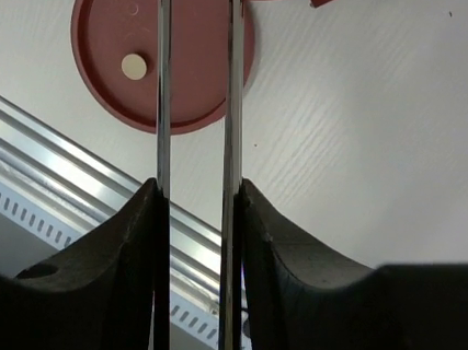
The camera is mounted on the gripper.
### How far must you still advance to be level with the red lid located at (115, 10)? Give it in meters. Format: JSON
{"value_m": 0.202}

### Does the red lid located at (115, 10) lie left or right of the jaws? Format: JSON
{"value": "left"}

